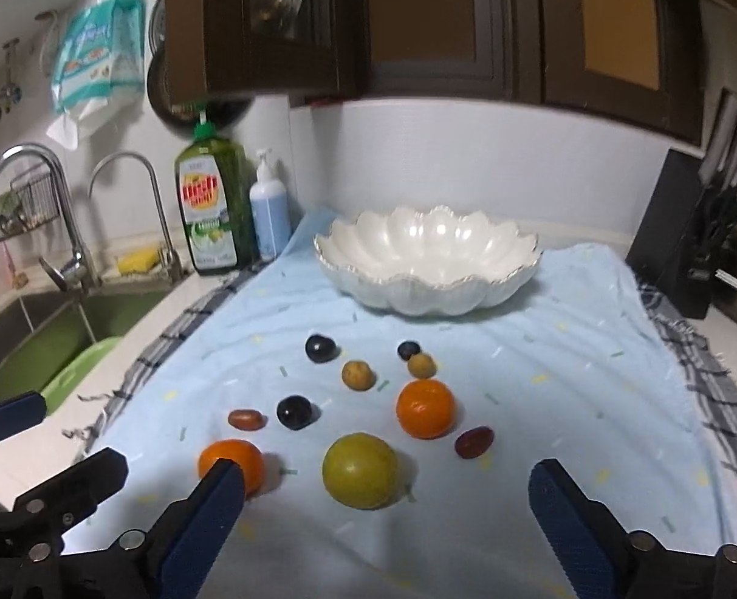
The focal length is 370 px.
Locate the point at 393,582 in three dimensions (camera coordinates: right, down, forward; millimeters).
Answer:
(12, 152, 161)

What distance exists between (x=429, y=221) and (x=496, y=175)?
13.5 centimetres

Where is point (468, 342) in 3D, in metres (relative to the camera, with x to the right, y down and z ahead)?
(0.101, 0.043, 0.370)

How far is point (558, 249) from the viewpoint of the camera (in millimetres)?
573

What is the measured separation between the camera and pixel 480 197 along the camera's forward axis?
0.58 meters

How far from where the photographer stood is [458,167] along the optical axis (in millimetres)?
566

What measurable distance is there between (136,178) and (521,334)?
30.14 inches

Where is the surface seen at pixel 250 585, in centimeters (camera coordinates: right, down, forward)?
(-7.1, 15.9, 15.9)

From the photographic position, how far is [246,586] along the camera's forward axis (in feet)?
0.52

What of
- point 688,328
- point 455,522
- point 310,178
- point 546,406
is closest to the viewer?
point 455,522

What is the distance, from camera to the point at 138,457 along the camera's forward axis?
0.25 m

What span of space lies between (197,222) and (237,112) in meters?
0.21

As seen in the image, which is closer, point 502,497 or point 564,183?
point 502,497

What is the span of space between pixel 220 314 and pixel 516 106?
20.81 inches

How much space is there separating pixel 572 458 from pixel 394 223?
17.42 inches

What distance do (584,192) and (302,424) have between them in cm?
56.6

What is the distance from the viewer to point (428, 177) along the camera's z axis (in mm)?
582

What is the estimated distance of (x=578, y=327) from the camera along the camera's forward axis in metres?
0.39

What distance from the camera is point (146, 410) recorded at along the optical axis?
30.1 cm

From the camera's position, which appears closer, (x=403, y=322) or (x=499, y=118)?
(x=403, y=322)

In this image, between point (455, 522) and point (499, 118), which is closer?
point (455, 522)

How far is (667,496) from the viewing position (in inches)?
6.98

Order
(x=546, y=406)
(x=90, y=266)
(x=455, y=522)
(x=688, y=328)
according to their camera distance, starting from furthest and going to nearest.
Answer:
(x=90, y=266) > (x=688, y=328) > (x=546, y=406) > (x=455, y=522)
